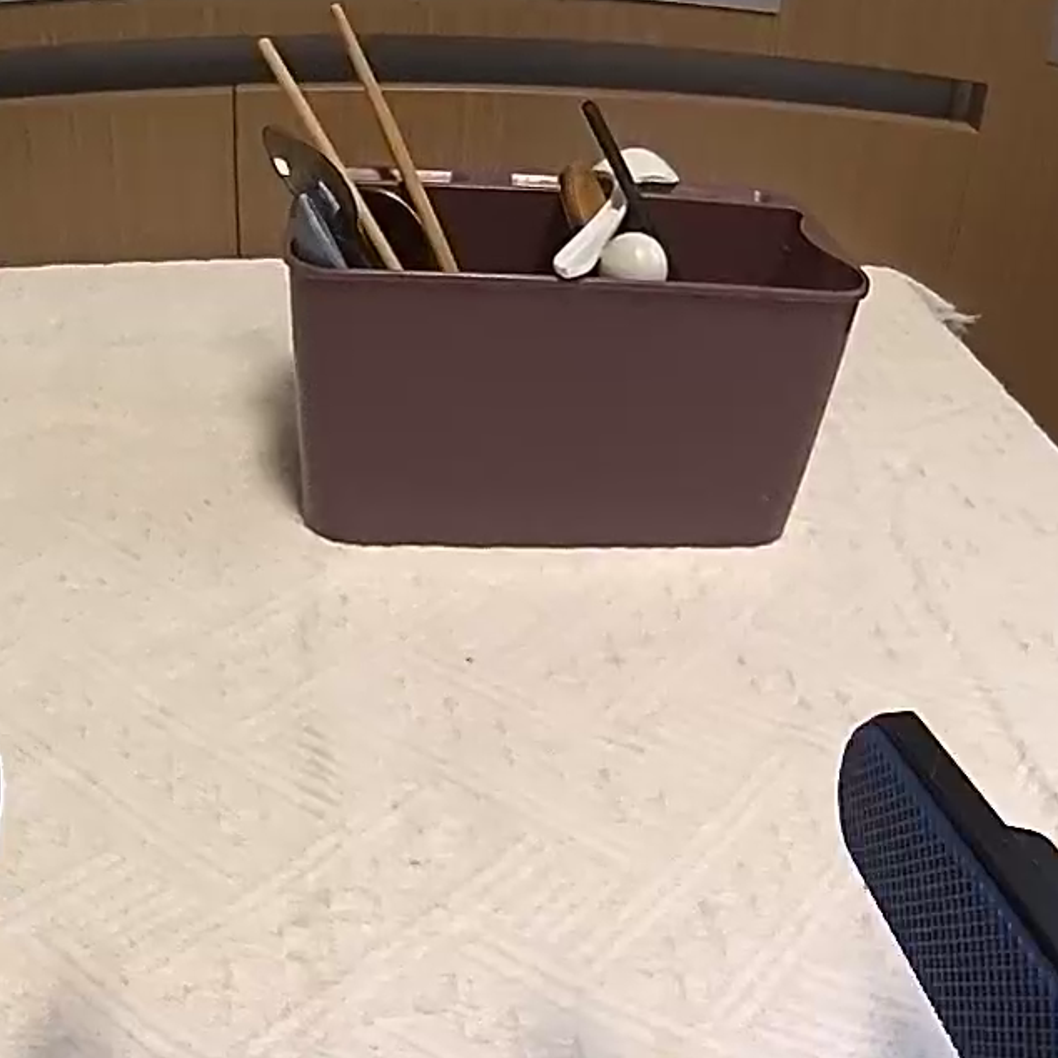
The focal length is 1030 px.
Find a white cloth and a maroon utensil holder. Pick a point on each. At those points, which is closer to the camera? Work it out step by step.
White cloth: at (414, 1027), depth ≈ 21.0 cm
Maroon utensil holder: at (508, 403), depth ≈ 32.5 cm
Depths: 21.0 < 32.5
Closer: white cloth
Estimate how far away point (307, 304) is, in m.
0.31
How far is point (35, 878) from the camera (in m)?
0.24
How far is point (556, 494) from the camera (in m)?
0.35
